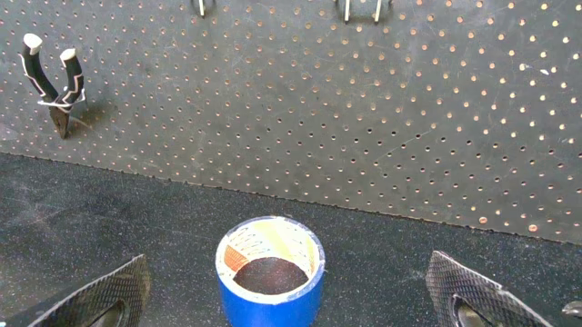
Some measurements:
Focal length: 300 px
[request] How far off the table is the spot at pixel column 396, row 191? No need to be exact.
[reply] About 0.03 metres
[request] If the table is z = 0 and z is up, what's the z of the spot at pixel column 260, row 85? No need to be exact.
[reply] About 0.14 metres
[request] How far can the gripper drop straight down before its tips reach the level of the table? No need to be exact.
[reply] About 0.16 metres
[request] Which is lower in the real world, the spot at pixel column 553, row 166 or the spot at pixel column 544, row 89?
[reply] The spot at pixel column 553, row 166
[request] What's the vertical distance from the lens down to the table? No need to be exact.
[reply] About 0.24 metres
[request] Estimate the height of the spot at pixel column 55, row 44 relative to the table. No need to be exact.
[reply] About 0.17 metres
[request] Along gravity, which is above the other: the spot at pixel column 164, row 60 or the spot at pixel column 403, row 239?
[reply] The spot at pixel column 164, row 60
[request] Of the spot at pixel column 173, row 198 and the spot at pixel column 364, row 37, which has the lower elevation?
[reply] The spot at pixel column 173, row 198
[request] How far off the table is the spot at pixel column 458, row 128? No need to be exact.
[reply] About 0.12 metres
